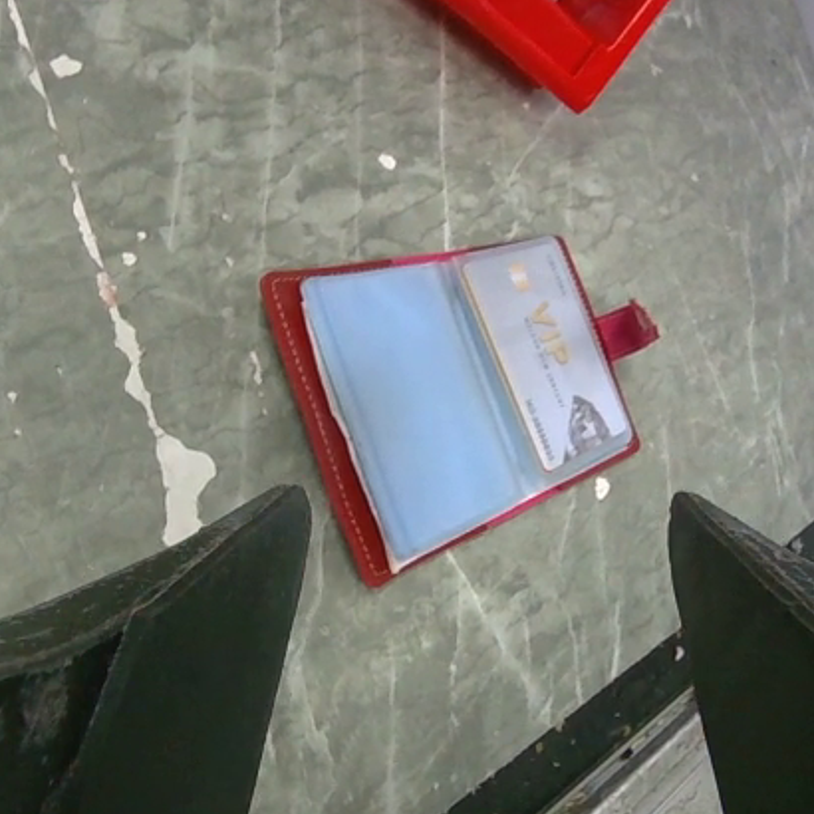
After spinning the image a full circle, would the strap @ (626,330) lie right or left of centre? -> Right.
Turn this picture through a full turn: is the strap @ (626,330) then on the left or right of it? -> Right.
